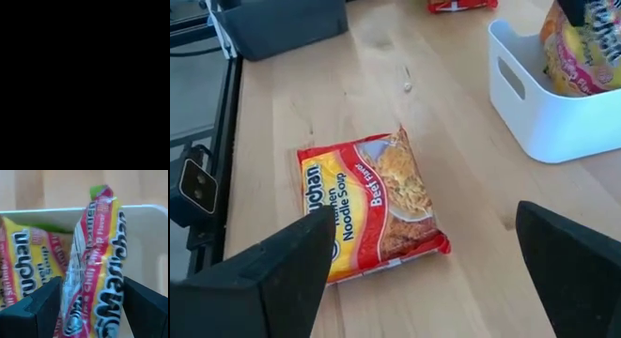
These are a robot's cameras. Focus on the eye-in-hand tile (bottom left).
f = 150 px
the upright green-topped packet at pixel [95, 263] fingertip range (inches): 0.8
